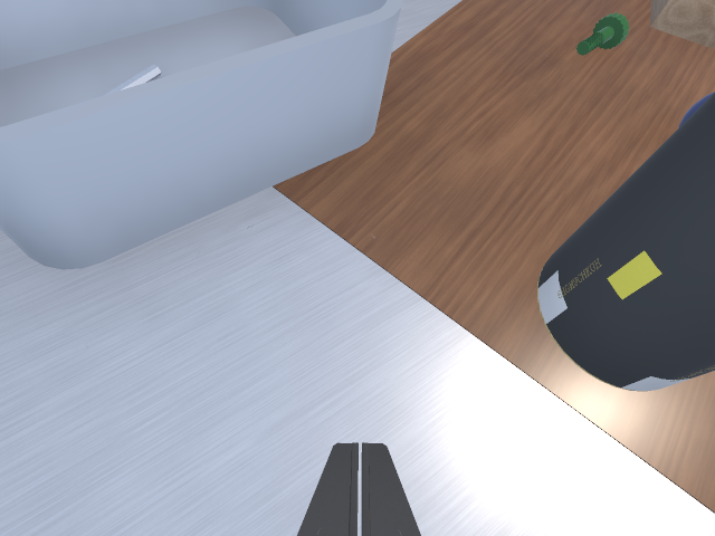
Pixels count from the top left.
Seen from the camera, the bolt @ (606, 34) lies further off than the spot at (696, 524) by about 12 cm.
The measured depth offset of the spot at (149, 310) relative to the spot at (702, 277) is 5 cm.
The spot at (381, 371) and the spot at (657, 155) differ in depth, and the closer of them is the spot at (657, 155).
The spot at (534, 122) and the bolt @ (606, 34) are 9 cm apart.
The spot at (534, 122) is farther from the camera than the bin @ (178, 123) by 10 cm.
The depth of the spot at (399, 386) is 16 cm.
